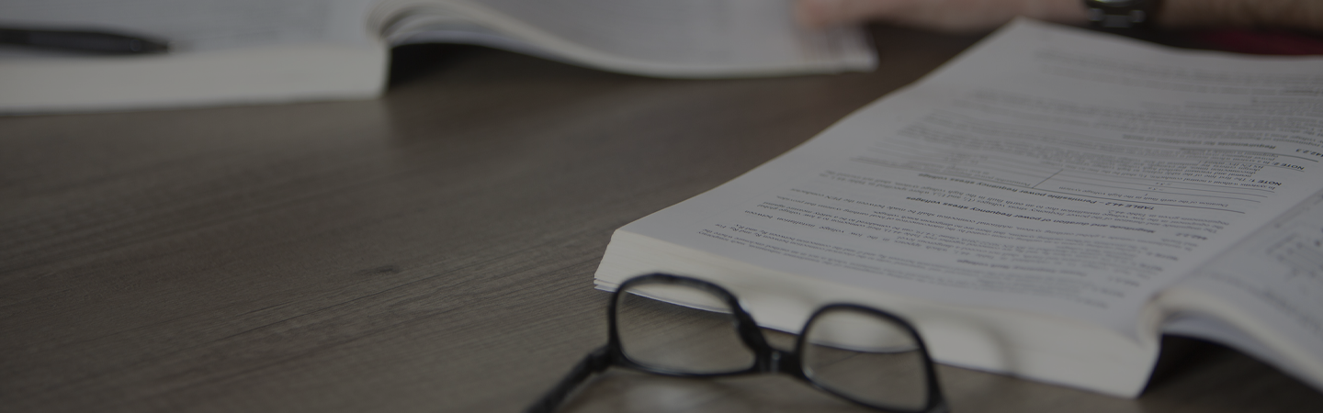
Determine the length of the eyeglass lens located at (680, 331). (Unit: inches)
2 in or so.
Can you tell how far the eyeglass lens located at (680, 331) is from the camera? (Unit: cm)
36 cm or so.
